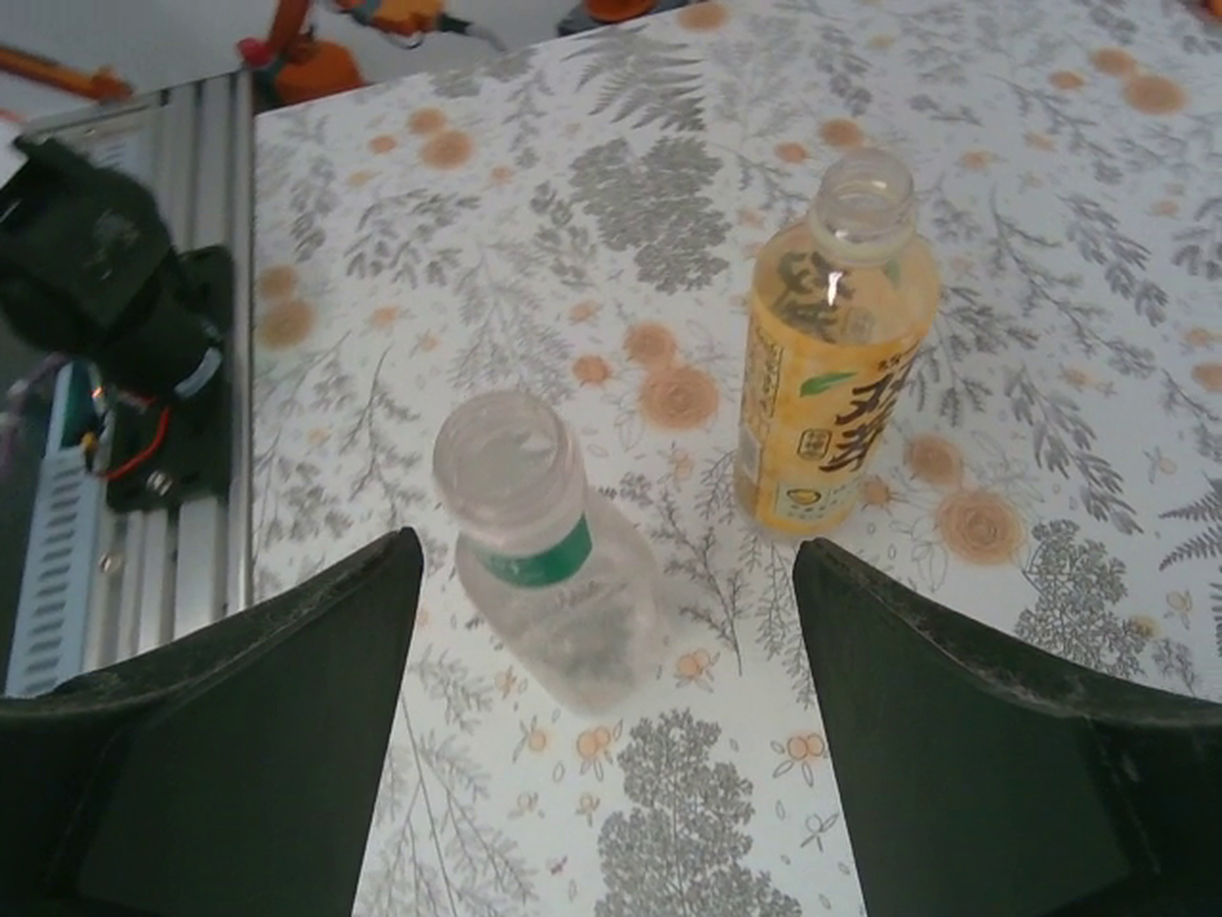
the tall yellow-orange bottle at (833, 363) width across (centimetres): 6.0
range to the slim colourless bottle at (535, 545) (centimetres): 20.8
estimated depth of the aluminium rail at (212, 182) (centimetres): 57.4
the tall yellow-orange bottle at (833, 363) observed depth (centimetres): 24.5
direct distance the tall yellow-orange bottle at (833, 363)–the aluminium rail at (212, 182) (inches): 21.1
